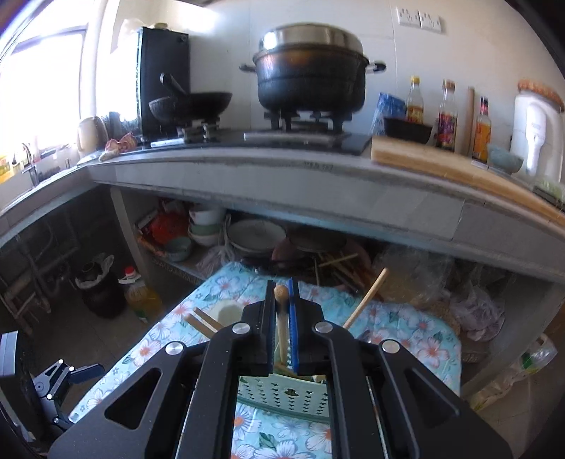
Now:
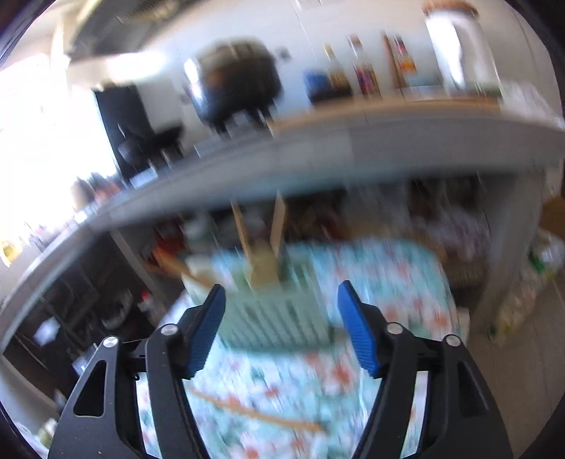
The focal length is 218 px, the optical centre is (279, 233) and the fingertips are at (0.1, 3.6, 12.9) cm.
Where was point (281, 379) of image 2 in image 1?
[294, 448]
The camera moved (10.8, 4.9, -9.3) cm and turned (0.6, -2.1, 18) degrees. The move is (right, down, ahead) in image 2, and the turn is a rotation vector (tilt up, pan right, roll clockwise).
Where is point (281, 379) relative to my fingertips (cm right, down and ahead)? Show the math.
In image 1: (294, 448)
Lens distortion: too large to triangulate
Depth ~ 26.0 cm
Right of the camera ~ 0.2 cm
Down from the camera ~ 20.9 cm
From the fingertips = (right, down, depth) - fingertips = (0.2, 20.9, 26.0) - (0.1, 3.6, 12.9) = (0.1, 17.3, 13.1) cm
Between the fingers? no
